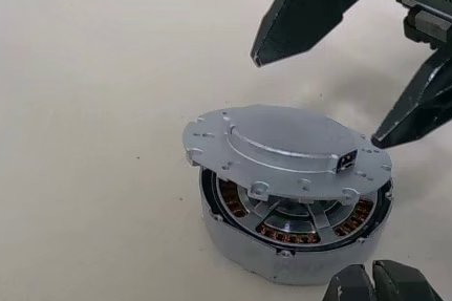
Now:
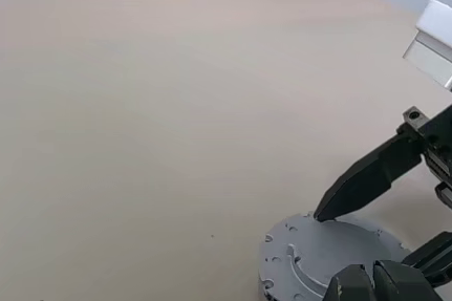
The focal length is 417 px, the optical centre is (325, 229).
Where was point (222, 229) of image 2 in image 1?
[150, 128]
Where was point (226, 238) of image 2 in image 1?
[156, 138]
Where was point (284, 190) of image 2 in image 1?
[220, 78]
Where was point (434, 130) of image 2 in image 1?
out of view
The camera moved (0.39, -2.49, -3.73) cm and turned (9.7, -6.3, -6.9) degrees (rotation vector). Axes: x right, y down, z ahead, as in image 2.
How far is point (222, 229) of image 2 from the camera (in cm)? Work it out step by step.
In image 1: (150, 128)
Lens distortion: small
With the camera's turn undone = (150, 128) rotated by (-9.7, 6.3, 6.9) degrees = (214, 187)
Parallax in y = 187 - 229 = -42 px
Pixels from centre = 187 - 229 = -42 px
Depth = (focal length * move down - pixels from centre * move ahead) / parallax = (417 * (-2.49) - (-42) * (-3.73)) / (-42) = (-1038.33 - 156.66) / (-42) = -1194.99 / (-42) = 28.5 cm
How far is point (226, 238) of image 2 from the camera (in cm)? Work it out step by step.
In image 1: (156, 138)
Lens distortion: small
With the camera's turn undone = (156, 138) rotated by (-9.7, 6.3, 6.9) degrees = (218, 196)
Parallax in y = 196 - 238 = -42 px
Pixels from centre = 196 - 229 = -33 px
Depth = (focal length * move down - pixels from centre * move ahead) / parallax = (417 * (-2.49) - (-33) * (-3.73)) / (-42) = (-1038.33 - 123.09) / (-42) = -1161.42 / (-42) = 27.7 cm
